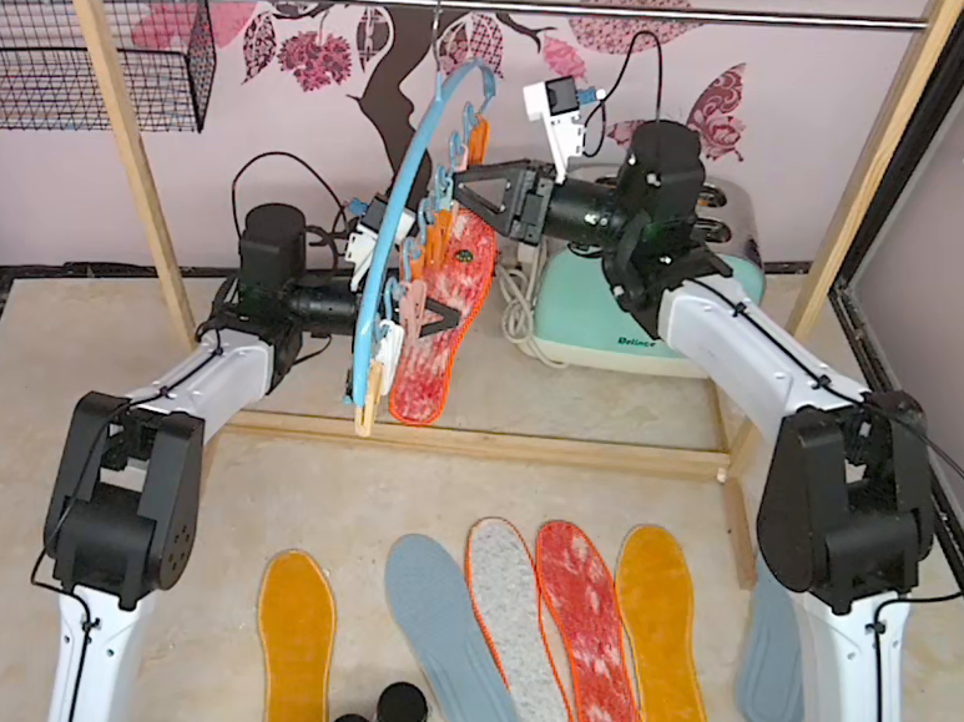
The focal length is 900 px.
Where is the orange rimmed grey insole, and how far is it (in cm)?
(499, 563), 95.6 cm
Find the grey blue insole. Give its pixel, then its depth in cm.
(424, 576), 95.4 cm
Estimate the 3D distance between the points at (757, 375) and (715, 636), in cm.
38.2
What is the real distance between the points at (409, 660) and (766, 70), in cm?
78.2
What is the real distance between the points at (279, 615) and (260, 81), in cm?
60.7
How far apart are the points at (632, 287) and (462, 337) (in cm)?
19.8
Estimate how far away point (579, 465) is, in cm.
105.1
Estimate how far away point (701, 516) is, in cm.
100.6
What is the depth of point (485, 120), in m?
0.898
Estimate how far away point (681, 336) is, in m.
0.732
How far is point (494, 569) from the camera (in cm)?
95.2
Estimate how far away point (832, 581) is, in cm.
59.5
